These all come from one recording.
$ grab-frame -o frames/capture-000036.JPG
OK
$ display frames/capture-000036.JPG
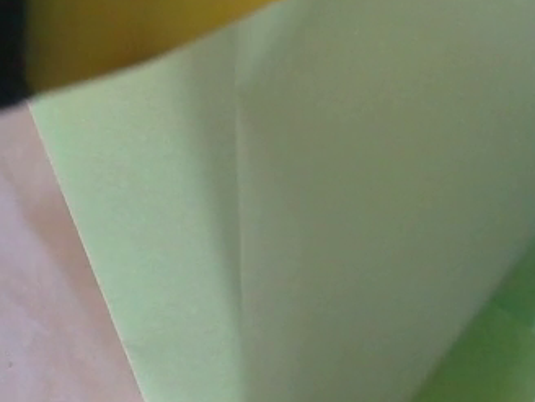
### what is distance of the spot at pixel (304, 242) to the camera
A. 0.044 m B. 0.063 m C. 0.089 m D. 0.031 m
C

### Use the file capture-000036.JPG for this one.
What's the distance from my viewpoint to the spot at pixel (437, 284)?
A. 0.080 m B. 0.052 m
A

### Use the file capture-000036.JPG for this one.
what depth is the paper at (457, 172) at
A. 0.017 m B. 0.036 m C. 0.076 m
C

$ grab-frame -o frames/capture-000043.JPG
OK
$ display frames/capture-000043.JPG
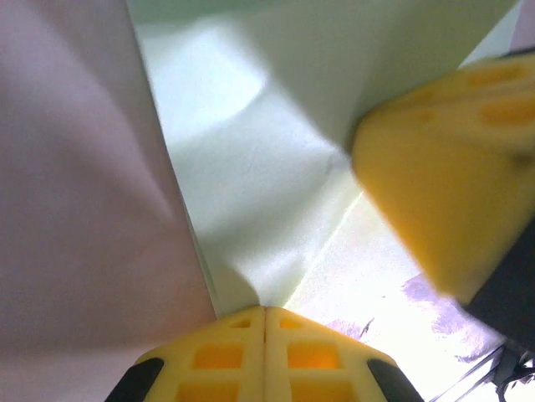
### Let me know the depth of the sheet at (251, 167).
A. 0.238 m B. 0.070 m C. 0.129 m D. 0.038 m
B

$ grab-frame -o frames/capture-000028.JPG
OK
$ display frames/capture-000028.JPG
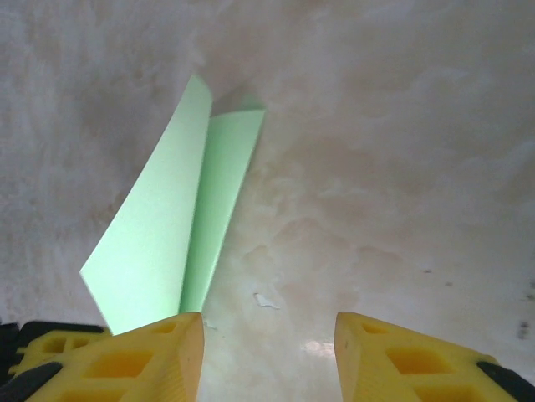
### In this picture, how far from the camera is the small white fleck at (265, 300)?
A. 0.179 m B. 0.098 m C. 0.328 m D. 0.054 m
A

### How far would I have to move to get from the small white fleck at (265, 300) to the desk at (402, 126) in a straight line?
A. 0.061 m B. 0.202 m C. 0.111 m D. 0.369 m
C

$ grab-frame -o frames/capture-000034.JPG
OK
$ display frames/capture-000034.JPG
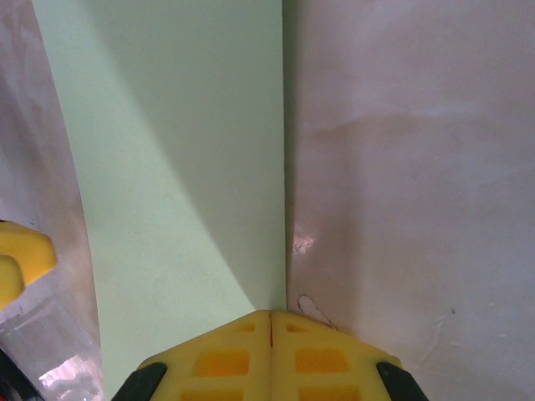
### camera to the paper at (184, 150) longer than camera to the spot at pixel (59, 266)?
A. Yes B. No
B

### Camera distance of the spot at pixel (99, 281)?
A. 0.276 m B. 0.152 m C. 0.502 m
B

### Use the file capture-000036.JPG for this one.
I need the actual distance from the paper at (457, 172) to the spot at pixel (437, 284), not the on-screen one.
0.014 m.

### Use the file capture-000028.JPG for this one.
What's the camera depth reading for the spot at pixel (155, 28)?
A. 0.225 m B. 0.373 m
A

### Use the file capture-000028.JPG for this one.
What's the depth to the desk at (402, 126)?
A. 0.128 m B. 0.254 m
A

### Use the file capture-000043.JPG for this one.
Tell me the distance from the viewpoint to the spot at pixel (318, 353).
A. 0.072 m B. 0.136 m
A

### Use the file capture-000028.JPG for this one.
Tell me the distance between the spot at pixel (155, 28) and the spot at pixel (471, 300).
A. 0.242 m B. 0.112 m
A

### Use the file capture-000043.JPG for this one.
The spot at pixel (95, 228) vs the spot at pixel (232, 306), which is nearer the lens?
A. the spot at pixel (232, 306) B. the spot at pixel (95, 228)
B

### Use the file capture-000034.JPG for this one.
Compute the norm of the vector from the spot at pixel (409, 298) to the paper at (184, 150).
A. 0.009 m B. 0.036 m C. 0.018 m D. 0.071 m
D

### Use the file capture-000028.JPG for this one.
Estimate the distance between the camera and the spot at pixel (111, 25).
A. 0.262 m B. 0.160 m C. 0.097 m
A

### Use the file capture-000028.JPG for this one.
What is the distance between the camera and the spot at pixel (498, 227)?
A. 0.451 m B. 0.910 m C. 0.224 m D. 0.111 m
D

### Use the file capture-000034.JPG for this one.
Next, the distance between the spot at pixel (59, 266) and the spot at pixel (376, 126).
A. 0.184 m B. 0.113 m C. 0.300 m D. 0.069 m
A

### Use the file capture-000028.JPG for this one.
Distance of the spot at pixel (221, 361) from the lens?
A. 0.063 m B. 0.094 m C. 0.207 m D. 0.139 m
C

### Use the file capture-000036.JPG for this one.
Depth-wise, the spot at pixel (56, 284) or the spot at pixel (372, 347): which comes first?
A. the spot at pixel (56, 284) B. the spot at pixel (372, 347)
B

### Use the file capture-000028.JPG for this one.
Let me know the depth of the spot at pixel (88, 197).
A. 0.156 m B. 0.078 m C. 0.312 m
C

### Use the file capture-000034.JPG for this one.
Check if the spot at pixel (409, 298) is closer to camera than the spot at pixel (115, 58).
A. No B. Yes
B

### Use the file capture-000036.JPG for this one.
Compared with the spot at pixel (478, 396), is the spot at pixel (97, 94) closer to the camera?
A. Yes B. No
B

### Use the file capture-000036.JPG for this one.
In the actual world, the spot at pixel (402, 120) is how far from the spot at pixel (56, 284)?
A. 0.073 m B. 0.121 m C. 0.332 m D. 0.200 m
A

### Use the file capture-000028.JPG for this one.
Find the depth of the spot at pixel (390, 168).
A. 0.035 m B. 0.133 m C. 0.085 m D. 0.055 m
B

